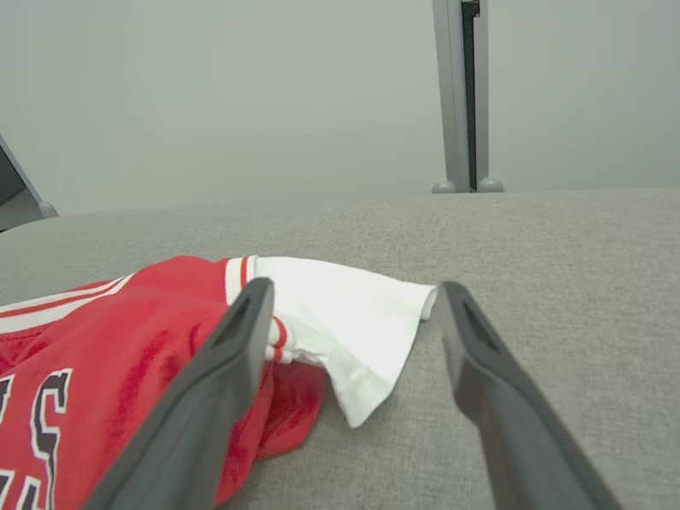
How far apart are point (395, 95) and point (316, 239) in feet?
1.197

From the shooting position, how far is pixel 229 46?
2.158 feet

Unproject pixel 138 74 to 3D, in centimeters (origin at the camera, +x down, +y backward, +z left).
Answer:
(-31.4, -74.3, 34.8)

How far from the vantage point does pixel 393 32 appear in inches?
22.31

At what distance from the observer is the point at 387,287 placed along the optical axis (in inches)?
9.07

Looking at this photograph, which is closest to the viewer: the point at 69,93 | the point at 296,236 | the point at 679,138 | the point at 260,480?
the point at 260,480

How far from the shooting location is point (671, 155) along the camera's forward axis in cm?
53.1

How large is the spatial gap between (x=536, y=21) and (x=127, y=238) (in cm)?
53.9

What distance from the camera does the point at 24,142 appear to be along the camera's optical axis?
94.8cm

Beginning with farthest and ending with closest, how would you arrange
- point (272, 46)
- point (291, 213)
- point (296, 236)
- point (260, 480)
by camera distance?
point (272, 46) → point (291, 213) → point (296, 236) → point (260, 480)

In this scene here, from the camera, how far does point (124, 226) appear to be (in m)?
0.468

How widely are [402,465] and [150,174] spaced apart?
851 millimetres

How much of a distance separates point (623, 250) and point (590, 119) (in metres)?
0.380

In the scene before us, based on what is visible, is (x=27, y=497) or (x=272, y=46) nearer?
(x=27, y=497)

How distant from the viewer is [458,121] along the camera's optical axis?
60.9cm

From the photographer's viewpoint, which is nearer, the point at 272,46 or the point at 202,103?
the point at 272,46

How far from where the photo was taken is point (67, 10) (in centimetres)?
71.9

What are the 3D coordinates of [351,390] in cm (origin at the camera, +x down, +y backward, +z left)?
(5.6, -17.0, -0.5)

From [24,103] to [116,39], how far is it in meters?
0.322

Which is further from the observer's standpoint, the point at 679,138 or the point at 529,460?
the point at 679,138

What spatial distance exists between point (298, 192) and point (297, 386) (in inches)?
23.79

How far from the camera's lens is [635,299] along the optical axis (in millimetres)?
212

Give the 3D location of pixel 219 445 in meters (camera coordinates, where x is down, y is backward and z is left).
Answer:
(0.033, -0.071, 0.021)
